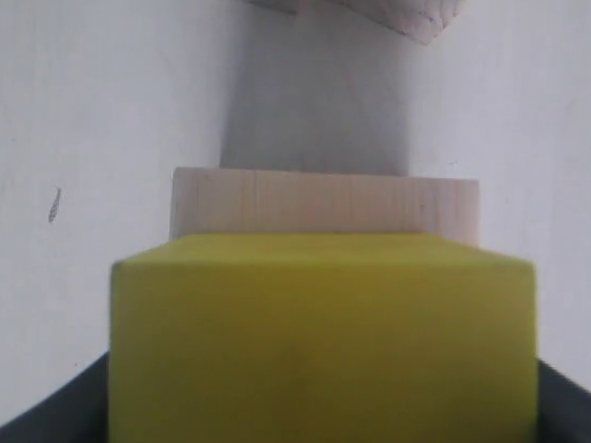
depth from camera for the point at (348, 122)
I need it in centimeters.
21.4 cm
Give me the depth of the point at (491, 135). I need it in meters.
0.214 m
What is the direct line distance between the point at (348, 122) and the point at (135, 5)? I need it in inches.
3.8 in
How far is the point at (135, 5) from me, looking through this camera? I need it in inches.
8.3 in
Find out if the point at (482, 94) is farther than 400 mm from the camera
no
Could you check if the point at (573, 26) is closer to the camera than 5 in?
no
